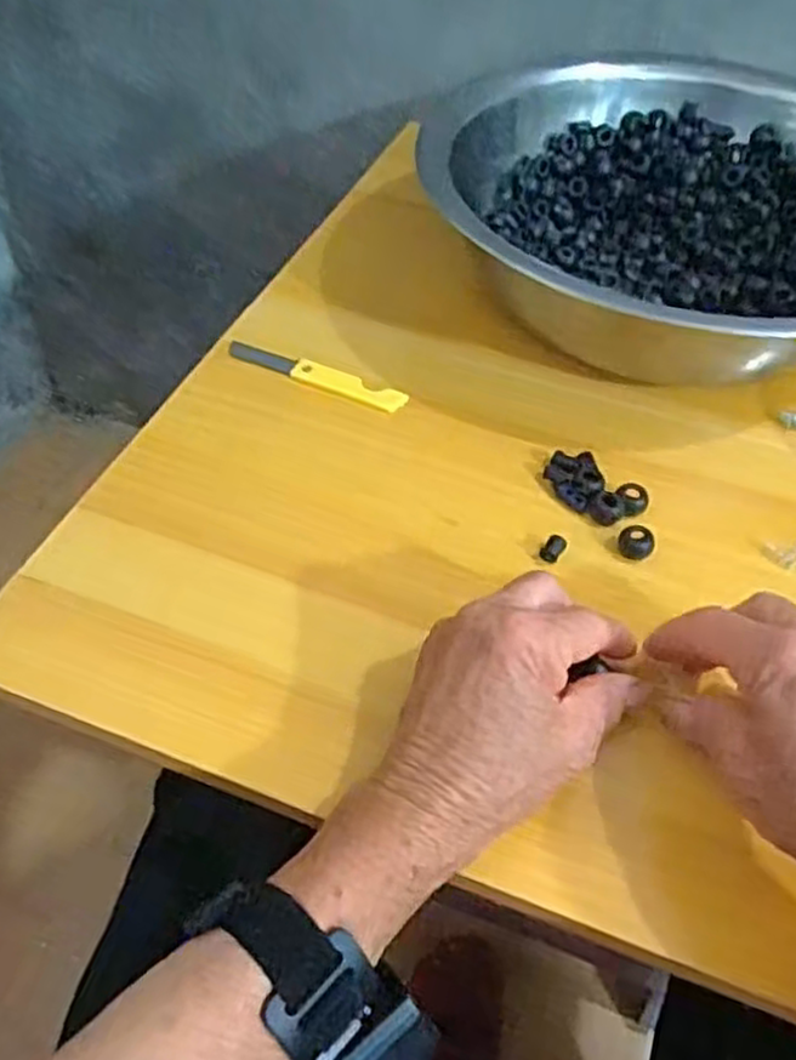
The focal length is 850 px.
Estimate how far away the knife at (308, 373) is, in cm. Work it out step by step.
Edge pixels: (229, 345), (405, 406)
Actual size across the view: about 11.2 cm
Size in pixels = sqrt((405 - 229)^2 + (406 - 345)^2) = 186 px
Distance = focal length * actual size / size in pixels = 850 * 11.2 / 186 = 51.2 cm
